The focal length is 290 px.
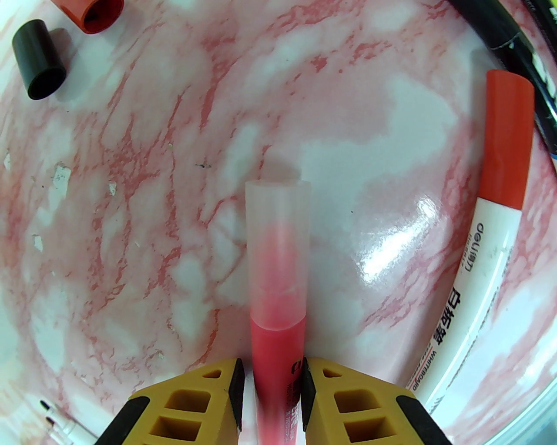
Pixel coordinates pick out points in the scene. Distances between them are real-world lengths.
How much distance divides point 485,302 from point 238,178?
7.9 centimetres

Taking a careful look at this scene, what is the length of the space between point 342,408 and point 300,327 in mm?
31

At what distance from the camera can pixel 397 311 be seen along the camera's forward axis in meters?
0.083

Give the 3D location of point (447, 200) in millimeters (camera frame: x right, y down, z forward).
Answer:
(51, -7, 73)

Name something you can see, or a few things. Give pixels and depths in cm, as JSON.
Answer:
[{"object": "pink pen", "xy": [279, 338], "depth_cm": 7.3}]

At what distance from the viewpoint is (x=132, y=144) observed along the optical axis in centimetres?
7.4

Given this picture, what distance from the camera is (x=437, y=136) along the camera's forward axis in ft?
0.224

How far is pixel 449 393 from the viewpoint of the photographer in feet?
0.306

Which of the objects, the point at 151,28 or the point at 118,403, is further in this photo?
the point at 118,403

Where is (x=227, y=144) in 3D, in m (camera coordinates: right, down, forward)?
(-0.011, -0.020, 0.073)

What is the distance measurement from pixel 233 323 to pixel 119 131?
0.067 m

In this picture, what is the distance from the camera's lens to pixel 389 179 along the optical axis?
72 millimetres

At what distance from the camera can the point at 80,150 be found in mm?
75

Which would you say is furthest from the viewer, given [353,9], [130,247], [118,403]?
[118,403]

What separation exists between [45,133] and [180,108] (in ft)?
0.177

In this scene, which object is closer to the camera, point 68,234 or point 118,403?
point 68,234

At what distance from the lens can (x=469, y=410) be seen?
9.8 cm

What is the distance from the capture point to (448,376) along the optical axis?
7.2cm
